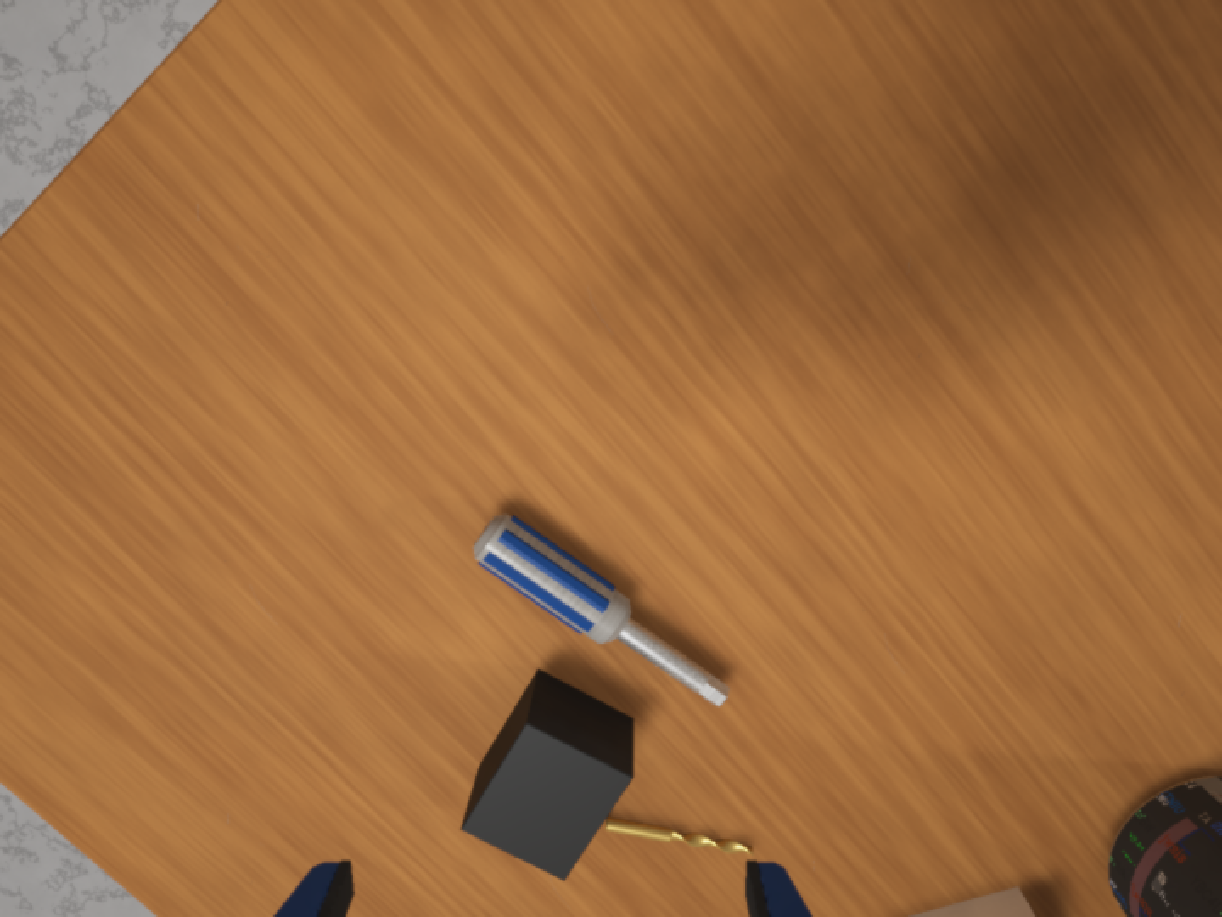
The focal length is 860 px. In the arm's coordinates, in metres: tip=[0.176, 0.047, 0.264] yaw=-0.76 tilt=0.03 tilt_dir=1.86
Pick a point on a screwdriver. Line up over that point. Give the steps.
Screwdriver: pixel (581, 598)
Going straight down, the gripper lands at: (595, 521)
Offset right in the picture ~ -0.004 m
Offset up in the picture ~ -0.020 m
Picture right, in the arm's axes = (cos(yaw), sin(yaw)) = (cos(-0.76), sin(-0.76)) = (0.725, -0.689)
Picture up, in the arm's axes = (-sin(yaw), cos(yaw)) = (0.689, 0.725)
Move = offset right * picture right + offset up * picture up = -0.004 * (0.725, -0.689) + (-0.020) * (0.689, 0.725) = (-0.017, -0.012) m
New position = tip + move = (0.176, 0.047) + (-0.017, -0.012) = (0.159, 0.035) m
Length of the move = sqrt((-0.017)**2 + (-0.012)**2) = 0.021 m
Already lined up (within 0.02 m)? 0.021 >= 0.02, so no
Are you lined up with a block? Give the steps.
Block: pixel (550, 776)
Going straight down, the gripper lands at: (595, 521)
Offset right in the picture ~ -0.014 m
Offset up in the picture ~ -0.078 m
Picture right, in the arm's axes = (cos(yaw), sin(yaw)) = (cos(-0.76), sin(-0.76)) = (0.725, -0.689)
Picture up, in the arm's axes = (-sin(yaw), cos(yaw)) = (0.689, 0.725)
Move = offset right * picture right + offset up * picture up = -0.014 * (0.725, -0.689) + (-0.078) * (0.689, 0.725) = (-0.064, -0.047) m
New position = tip + move = (0.176, 0.047) + (-0.064, -0.047) = (0.112, 0.000) m
Length of the move = sqrt((-0.064)**2 + (-0.047)**2) = 0.079 m
Lined up (within 0.02 m)? 0.079 >= 0.02, so no
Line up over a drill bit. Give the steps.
Drill bit: pixel (672, 836)
Going straight down, the gripper lands at: (595, 521)
Offset right in the picture ~ 0.029 m
Offset up in the picture ~ -0.128 m
Picture right, in the arm's axes = (cos(yaw), sin(yaw)) = (cos(-0.76), sin(-0.76)) = (0.725, -0.689)
Picture up, in the arm's axes = (-sin(yaw), cos(yaw)) = (0.689, 0.725)
Move = offset right * picture right + offset up * picture up = 0.029 * (0.725, -0.689) + (-0.128) * (0.689, 0.725) = (-0.067, -0.113) m
New position = tip + move = (0.176, 0.047) + (-0.067, -0.113) = (0.109, -0.066) m
Length of the move = sqrt((-0.067)**2 + (-0.113)**2) = 0.131 m
Already lined up (within 0.02 m)? 0.131 >= 0.02, so no
